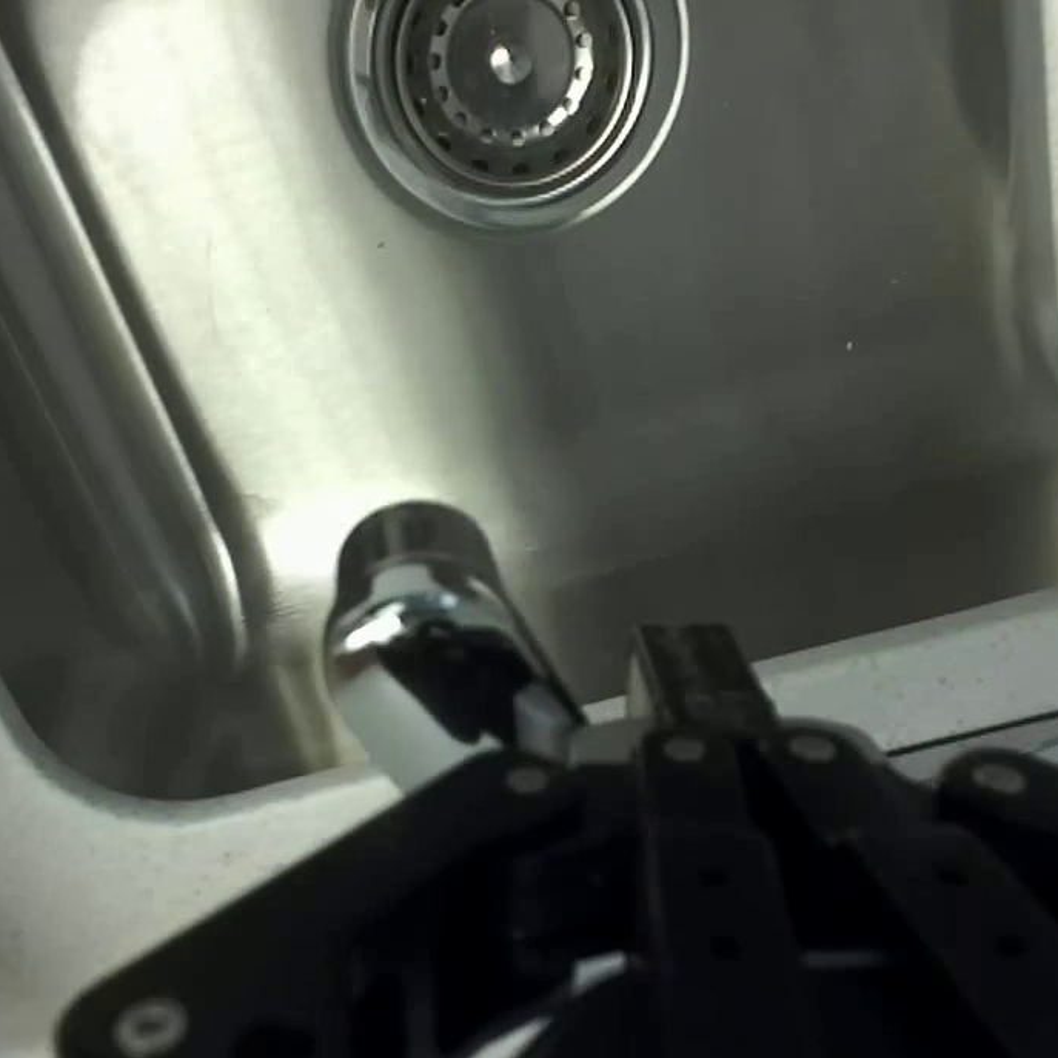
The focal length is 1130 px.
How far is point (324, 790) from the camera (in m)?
0.332
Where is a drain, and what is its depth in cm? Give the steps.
Position in the image: (501, 87)
Edges: (354, 114), (672, 114)
Size in pixels = 672 - 354 = 318 px
True size ~ 11.2 cm
Depth = focal length * true size / size in pixels = 1130 * 11.2 / 318 = 39.8 cm
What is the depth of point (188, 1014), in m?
0.087
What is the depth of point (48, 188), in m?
0.382
